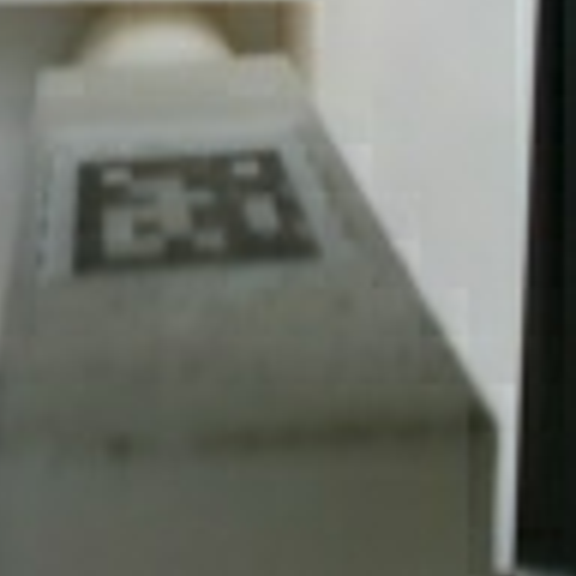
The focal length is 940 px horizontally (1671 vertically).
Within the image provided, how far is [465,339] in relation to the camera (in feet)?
0.41

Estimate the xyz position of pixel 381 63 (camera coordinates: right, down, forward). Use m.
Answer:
(0.011, -0.016, 0.118)

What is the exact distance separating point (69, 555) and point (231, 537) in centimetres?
1.1

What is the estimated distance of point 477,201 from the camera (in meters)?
0.12

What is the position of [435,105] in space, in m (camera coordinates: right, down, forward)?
(0.018, -0.013, 0.120)

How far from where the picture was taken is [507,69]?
0.12m

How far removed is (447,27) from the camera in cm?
11.8

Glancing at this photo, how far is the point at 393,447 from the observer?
0.06 metres

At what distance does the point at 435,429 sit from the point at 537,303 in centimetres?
9.7

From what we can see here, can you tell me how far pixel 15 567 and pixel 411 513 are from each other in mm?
26

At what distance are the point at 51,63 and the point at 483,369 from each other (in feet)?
0.22

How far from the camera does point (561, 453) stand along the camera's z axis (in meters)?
0.16

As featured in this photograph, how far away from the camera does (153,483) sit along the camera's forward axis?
0.06 m

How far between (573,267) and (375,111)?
0.05 m

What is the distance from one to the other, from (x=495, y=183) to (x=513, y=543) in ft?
0.16

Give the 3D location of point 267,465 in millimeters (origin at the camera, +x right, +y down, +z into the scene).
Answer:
(-1, 6, 62)

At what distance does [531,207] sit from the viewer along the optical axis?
15.4 centimetres

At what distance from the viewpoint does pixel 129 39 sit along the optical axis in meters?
0.12
